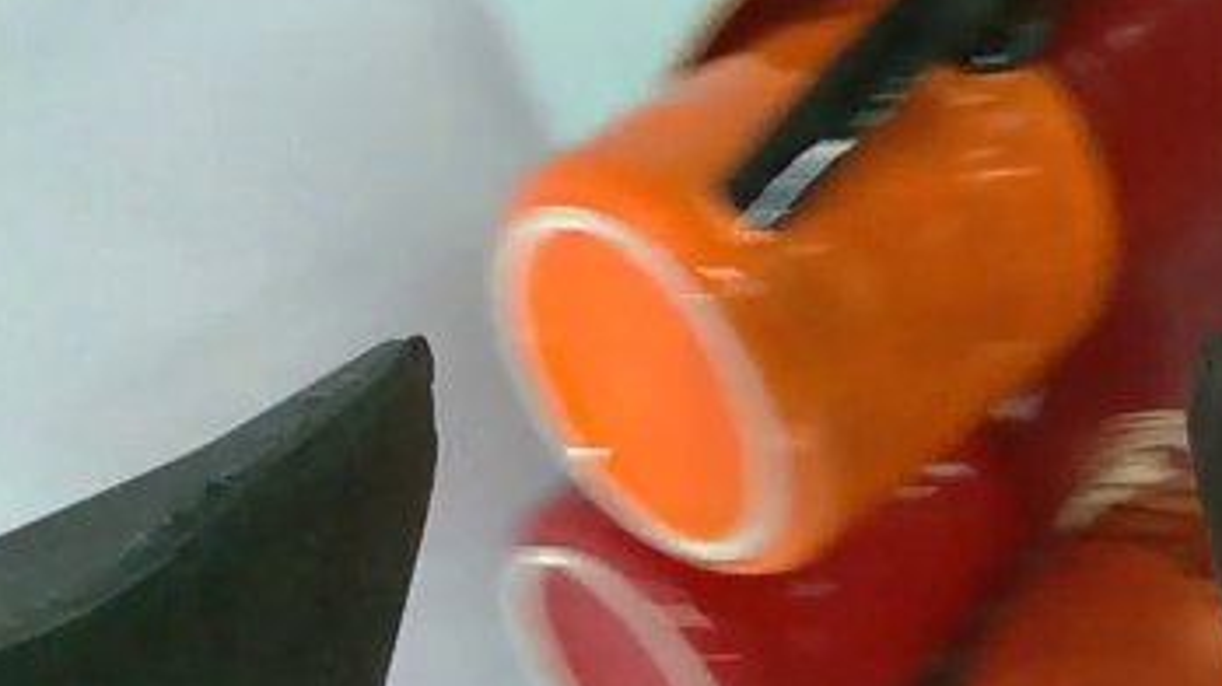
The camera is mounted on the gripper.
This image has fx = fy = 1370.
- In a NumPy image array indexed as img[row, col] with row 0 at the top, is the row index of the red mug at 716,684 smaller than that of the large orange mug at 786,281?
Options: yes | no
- no
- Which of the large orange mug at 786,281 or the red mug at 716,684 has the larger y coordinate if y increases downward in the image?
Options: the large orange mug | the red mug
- the red mug
